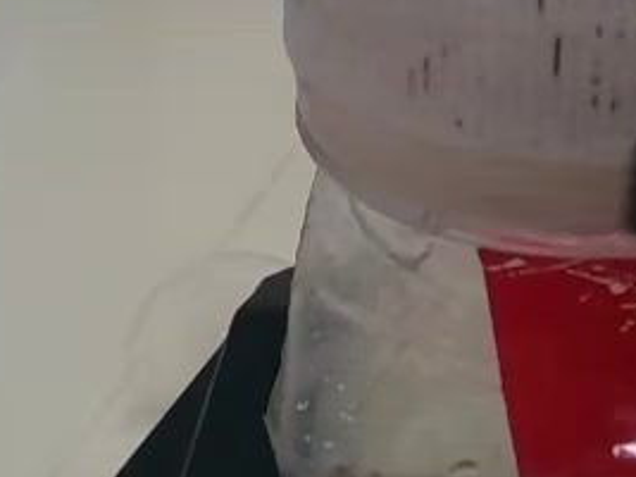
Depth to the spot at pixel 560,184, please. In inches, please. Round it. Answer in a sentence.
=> In this image, the depth of the spot at pixel 560,184 is roughly 2 inches.
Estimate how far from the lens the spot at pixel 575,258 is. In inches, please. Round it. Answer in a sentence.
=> In camera coordinates, the spot at pixel 575,258 has a depth of 2 inches.
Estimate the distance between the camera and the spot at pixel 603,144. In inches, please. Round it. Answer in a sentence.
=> The z-distance from the camera to the spot at pixel 603,144 is 2 inches.
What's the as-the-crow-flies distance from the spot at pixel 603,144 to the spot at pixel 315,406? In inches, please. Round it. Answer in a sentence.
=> A string stretched from the spot at pixel 603,144 to the spot at pixel 315,406 would measure 1 inch.
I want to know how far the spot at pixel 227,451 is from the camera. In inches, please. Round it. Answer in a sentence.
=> The spot at pixel 227,451 has a depth from the camera of 3 inches.
